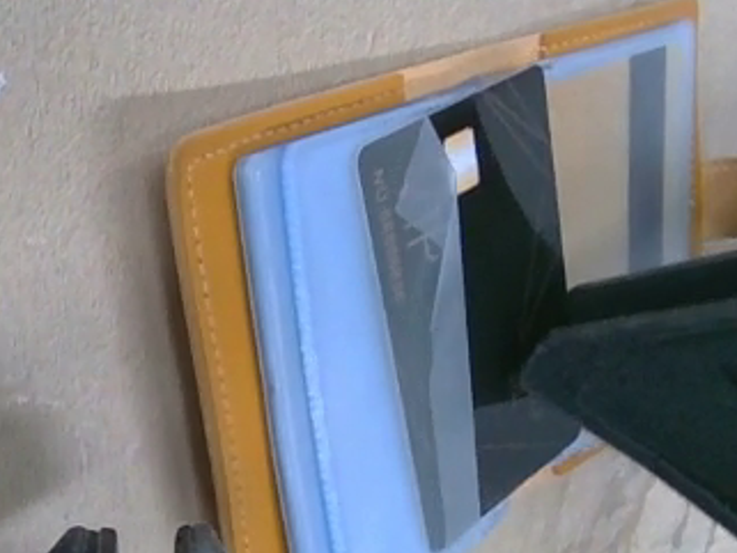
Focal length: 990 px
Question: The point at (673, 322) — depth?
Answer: It's 18.7 centimetres away.

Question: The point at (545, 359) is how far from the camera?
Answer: Depth: 19.6 centimetres.

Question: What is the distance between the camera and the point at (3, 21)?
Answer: The point at (3, 21) sits about 14.1 centimetres away.

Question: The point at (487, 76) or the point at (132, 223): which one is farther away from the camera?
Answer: the point at (487, 76)

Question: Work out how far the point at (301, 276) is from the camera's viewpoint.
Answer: Roughly 16.9 centimetres.

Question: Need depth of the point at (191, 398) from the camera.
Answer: About 17.2 centimetres from the camera.

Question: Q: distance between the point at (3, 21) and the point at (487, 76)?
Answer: The distance is about 9.6 centimetres.

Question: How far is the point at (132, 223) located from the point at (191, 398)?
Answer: Looks like 3.4 centimetres.

